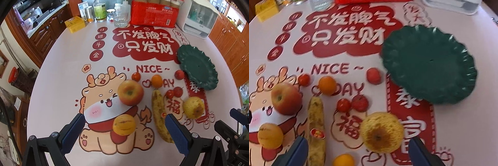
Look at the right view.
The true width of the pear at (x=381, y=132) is 0.07 m.
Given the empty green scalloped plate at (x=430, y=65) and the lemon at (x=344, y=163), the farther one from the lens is the empty green scalloped plate.
